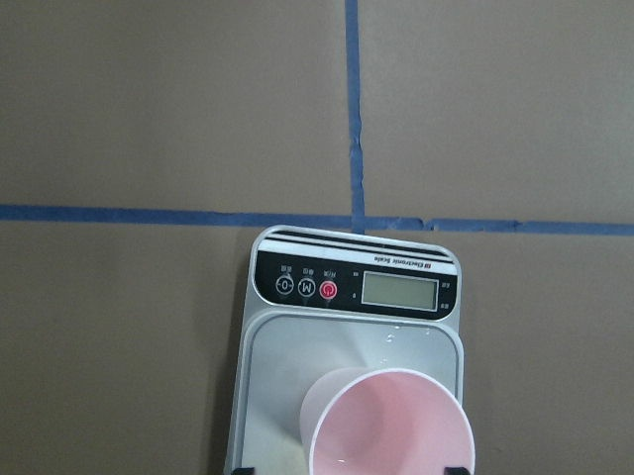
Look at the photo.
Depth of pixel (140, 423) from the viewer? 29.0 centimetres
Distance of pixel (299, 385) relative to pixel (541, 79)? 31.2 centimetres
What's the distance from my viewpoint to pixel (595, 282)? 36.8 centimetres
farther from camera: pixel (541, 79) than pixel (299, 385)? Yes
